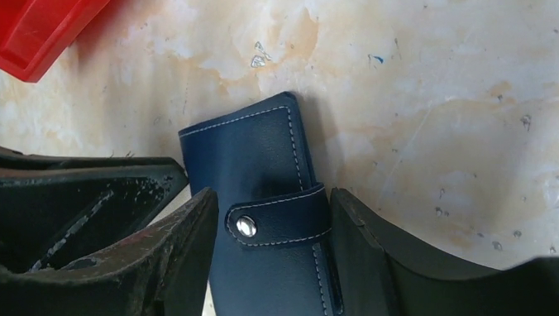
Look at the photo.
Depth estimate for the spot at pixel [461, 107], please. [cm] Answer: about 12.0 cm
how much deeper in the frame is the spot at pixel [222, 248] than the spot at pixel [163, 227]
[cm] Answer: about 7.3 cm
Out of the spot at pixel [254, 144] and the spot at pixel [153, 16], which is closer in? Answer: the spot at pixel [254, 144]
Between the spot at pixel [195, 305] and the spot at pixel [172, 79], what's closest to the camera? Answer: the spot at pixel [195, 305]
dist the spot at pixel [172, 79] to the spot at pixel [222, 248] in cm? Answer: about 10.0 cm
